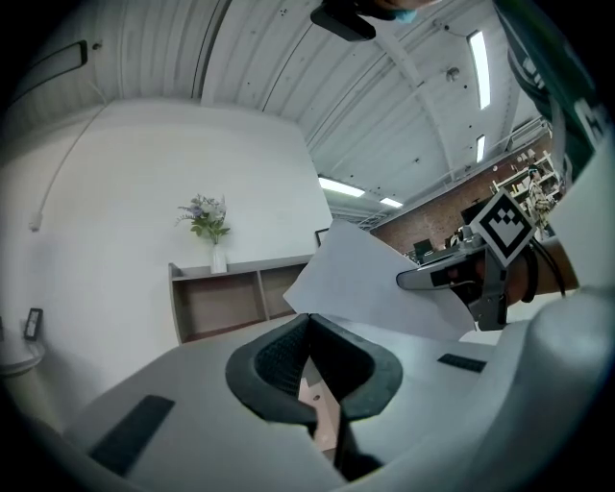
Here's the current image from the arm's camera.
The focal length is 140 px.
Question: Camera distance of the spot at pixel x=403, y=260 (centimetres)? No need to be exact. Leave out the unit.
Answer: 21

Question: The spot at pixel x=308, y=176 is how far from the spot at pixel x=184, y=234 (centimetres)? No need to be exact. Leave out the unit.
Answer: 108

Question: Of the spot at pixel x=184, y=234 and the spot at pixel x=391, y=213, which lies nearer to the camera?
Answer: spot at pixel x=184, y=234

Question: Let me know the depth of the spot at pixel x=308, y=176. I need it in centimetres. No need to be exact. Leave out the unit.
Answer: 126

